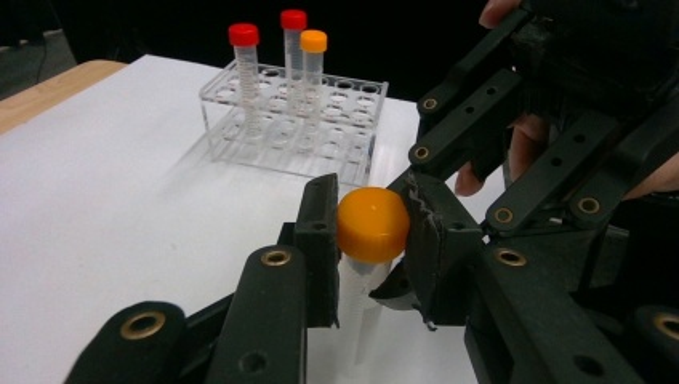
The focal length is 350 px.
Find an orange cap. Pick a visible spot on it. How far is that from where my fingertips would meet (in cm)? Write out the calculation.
Where the fingertips would meet: at (369, 215), depth ≈ 11.4 cm
Orange cap: at (373, 220), depth ≈ 8.7 cm
Ahead = object depth − fingertip depth = 8.7 − 11.4 = -2.7 cm
Right of the fingertips ≈ -0.1 cm
Down from the fingertips ≈ -0.1 cm
Straight-line distance = √(ahead² + right² + down²) = √((-2.7)² + (-0.1)² + (-0.1)²) = 2.7 cm
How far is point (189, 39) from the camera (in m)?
1.11
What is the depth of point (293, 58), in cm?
31.6
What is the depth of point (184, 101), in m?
0.42
